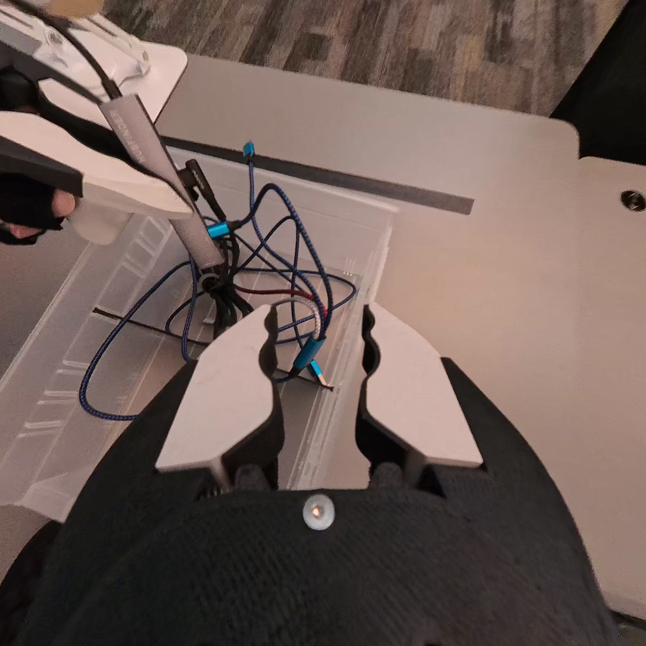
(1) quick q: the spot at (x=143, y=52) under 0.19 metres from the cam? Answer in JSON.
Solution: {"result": false}
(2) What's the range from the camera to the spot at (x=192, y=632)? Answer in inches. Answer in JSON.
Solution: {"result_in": 1.5}
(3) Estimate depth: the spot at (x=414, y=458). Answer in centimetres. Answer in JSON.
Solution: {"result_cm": 6.3}
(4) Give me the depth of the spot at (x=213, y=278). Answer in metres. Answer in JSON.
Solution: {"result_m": 0.204}
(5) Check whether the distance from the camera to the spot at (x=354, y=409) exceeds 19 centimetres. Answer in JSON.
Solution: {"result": true}
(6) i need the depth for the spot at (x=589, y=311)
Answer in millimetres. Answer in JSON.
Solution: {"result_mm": 315}
